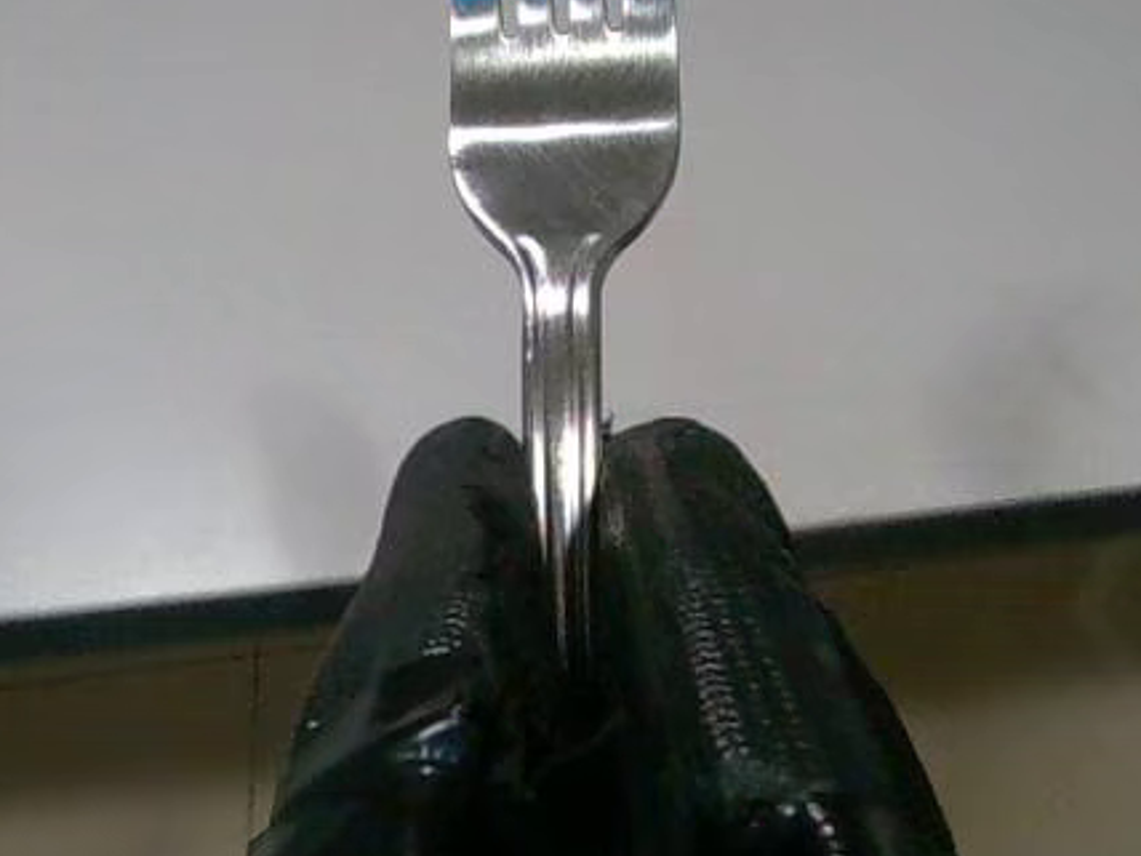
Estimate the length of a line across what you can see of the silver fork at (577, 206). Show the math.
Real span ≈ 2.0 cm
Opposite edges: (465, 206), (659, 206)
Span in pixels = 659 − 465 = 194 px
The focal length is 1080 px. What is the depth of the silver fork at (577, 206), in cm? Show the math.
Depth = focal length × real span / span in pixels = 1080 × 2.0 / 194 = 11.1 cm
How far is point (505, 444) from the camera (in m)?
0.093
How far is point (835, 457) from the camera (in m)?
0.227
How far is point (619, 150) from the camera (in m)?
0.114
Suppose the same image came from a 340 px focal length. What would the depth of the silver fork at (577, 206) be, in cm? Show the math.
Depth = focal length × real span / span in pixels = 340 × 2.0 / 194 = 3.5 cm
